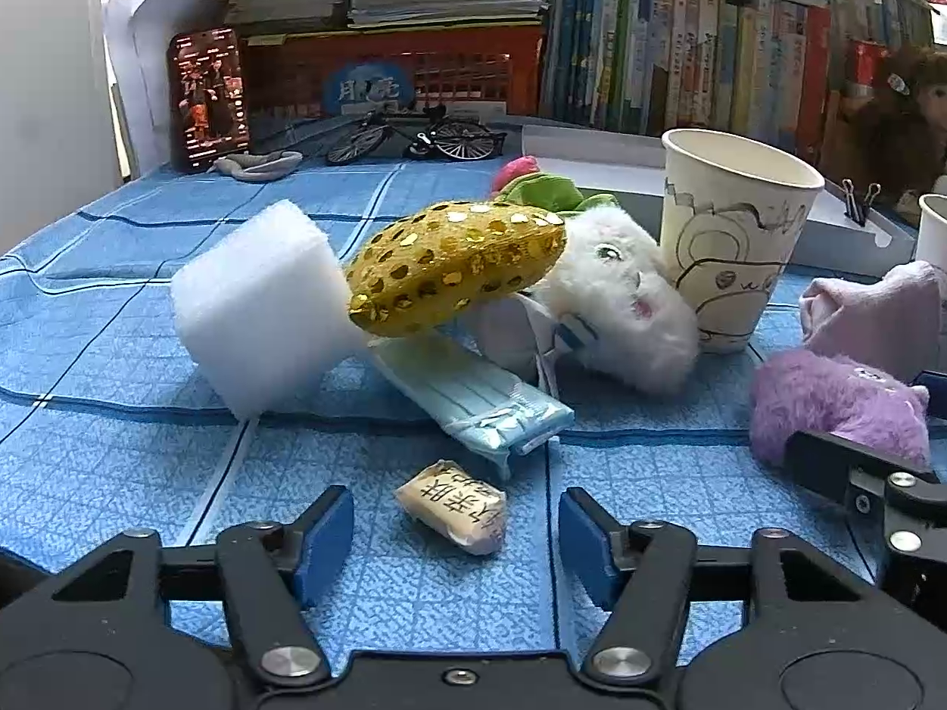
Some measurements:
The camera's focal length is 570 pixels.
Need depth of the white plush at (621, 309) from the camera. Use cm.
20.5cm
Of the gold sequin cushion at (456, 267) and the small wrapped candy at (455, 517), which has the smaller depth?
The small wrapped candy
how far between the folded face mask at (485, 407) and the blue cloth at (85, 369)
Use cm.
18.8cm
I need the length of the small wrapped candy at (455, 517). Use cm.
3.2cm
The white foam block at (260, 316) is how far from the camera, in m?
0.180m
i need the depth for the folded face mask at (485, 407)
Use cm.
18.0cm
